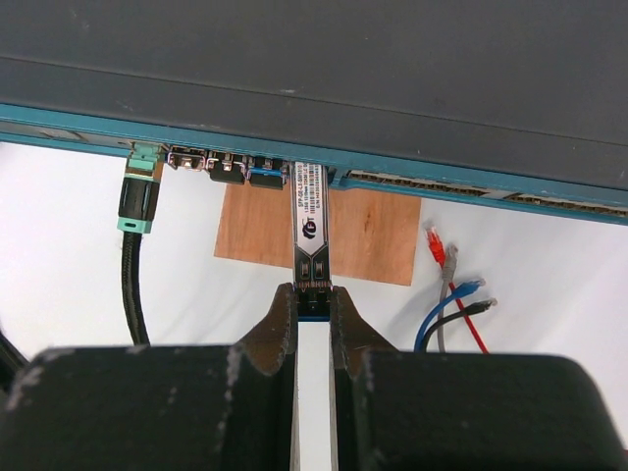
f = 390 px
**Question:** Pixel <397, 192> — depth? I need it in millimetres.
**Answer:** approximately 168 millimetres

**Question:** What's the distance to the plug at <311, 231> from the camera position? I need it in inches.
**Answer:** approximately 5 inches

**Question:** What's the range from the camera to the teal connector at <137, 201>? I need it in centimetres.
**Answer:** approximately 15 centimetres

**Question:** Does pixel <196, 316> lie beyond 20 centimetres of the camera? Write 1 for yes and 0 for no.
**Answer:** 1

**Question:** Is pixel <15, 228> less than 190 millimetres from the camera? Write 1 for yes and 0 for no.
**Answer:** 0

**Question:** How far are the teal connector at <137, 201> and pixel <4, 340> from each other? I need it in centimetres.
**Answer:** approximately 39 centimetres

